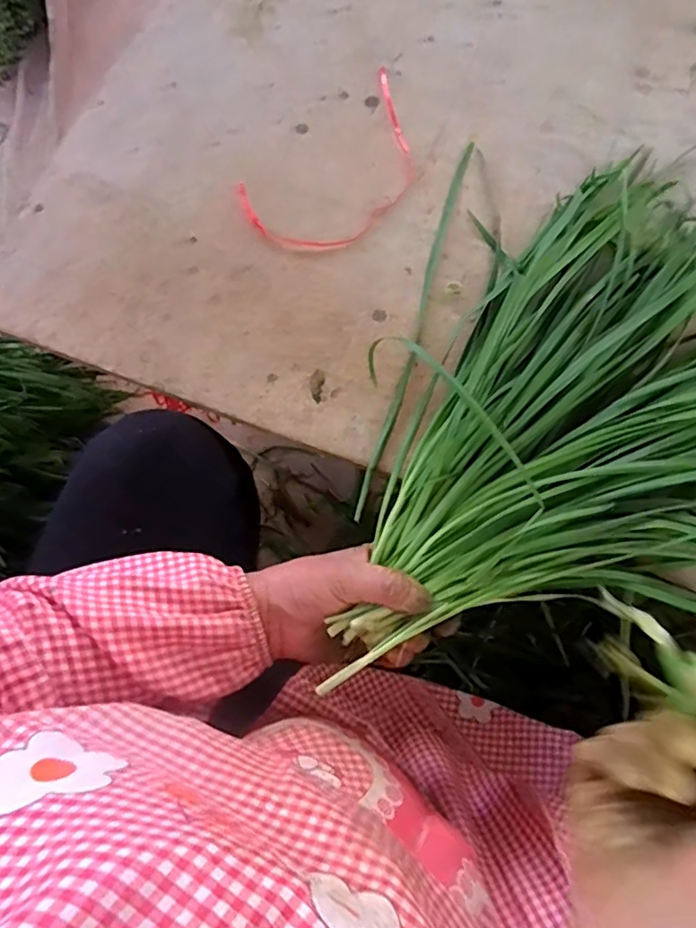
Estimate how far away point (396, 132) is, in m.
0.488
